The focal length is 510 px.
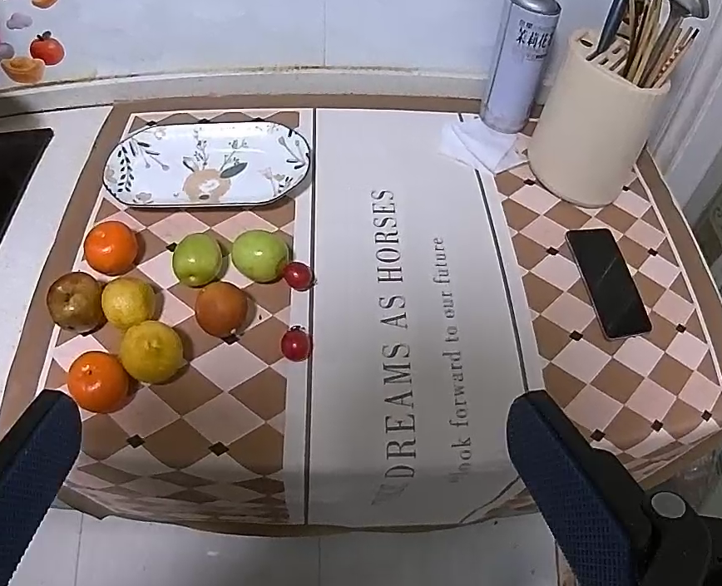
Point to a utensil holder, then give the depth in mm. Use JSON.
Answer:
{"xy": [592, 143], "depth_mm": 594}

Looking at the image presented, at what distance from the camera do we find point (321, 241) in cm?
61.1

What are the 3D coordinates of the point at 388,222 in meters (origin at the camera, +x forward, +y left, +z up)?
(0.634, -0.034, 0.087)

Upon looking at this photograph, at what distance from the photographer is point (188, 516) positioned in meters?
0.611

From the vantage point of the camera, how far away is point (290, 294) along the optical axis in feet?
1.861

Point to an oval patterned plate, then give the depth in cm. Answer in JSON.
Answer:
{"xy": [209, 174], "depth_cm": 65.1}

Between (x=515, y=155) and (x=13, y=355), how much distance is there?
0.721 metres

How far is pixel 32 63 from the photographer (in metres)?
0.658

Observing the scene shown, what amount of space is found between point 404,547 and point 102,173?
1.050 meters

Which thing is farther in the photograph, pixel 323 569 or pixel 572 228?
pixel 323 569

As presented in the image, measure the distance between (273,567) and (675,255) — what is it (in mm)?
1055

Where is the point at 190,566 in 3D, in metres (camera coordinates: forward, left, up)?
(1.068, 0.385, -0.673)

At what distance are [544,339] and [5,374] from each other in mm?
611

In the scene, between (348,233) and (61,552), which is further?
(61,552)

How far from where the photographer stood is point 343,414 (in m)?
0.497

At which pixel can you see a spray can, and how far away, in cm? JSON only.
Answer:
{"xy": [521, 61], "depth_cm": 64.3}

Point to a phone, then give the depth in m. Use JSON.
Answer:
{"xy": [608, 283], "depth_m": 0.599}

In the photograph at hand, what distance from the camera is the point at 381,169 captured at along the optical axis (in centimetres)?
68.6

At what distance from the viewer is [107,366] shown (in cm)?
45.4

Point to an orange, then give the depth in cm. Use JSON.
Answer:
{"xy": [99, 381], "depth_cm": 44.4}

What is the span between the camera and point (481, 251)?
62.1 cm

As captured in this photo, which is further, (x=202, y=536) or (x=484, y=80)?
(x=202, y=536)
